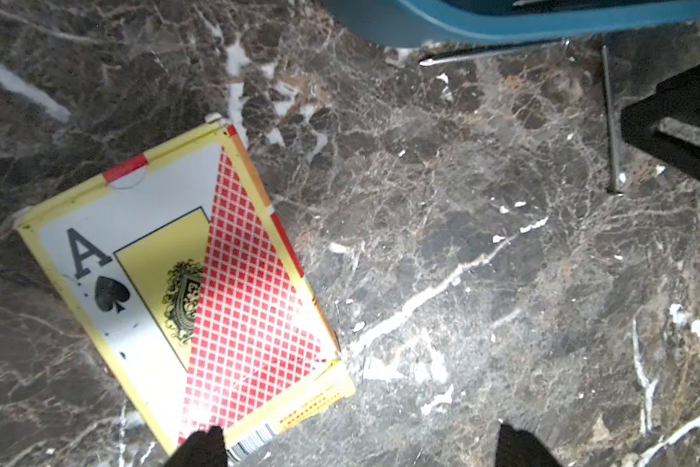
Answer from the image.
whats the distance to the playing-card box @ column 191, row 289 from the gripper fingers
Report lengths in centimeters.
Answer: 7.5 cm.
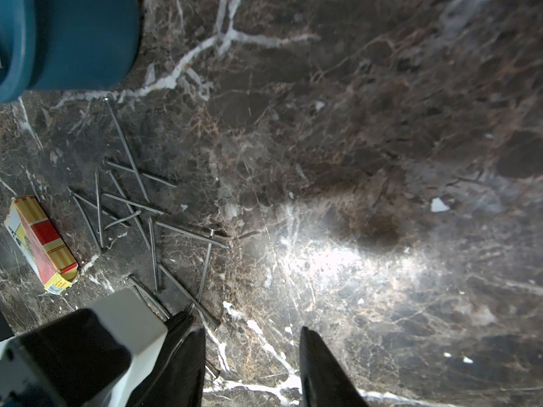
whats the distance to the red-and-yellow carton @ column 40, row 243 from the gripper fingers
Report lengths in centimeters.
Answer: 28.6 cm.
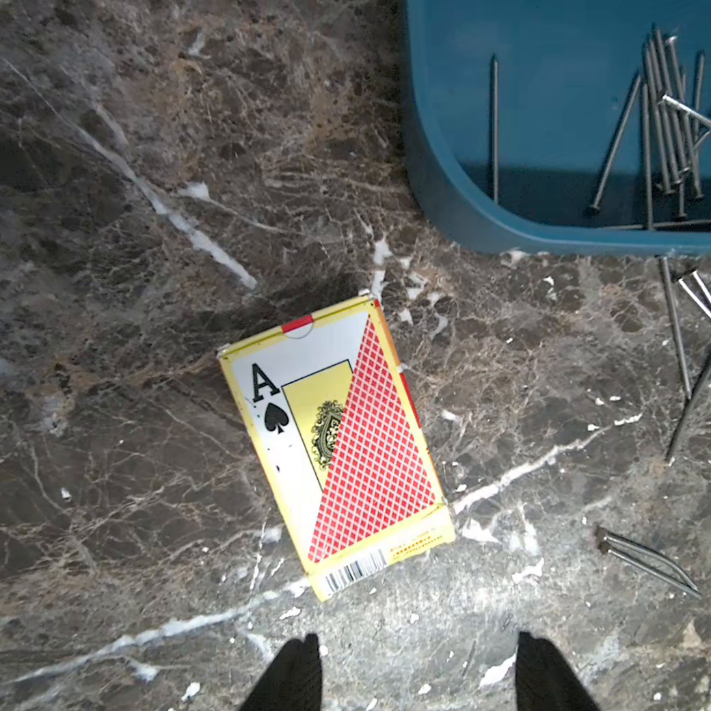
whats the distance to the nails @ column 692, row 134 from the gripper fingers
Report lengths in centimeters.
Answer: 27.3 cm.
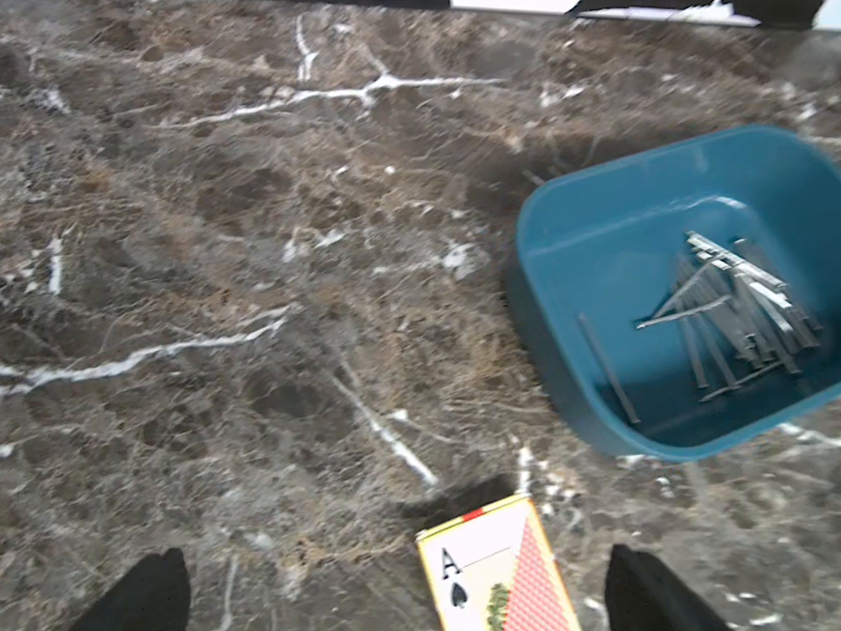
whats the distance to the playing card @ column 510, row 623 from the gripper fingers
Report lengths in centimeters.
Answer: 19.6 cm.
